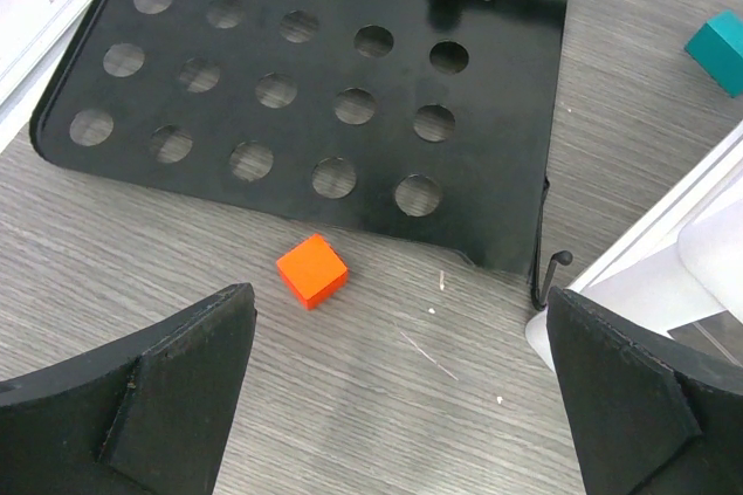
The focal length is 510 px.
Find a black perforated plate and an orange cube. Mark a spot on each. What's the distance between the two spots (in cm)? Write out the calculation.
Black perforated plate: at (311, 88), depth ≈ 29.6 cm
Orange cube: at (311, 269), depth ≈ 23.8 cm
Gap in the image plane ≈ 10.4 cm
Depth gap = 29.6 − 23.8 = 5.8 cm
Straight-line distance = √(gap in the image plane² + depth gap²) = √(10.4² + 5.8²) = 11.9 cm
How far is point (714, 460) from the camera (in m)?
0.068
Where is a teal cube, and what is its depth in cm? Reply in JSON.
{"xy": [731, 53], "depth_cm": 32.7}
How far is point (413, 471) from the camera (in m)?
0.234
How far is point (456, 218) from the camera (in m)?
0.276
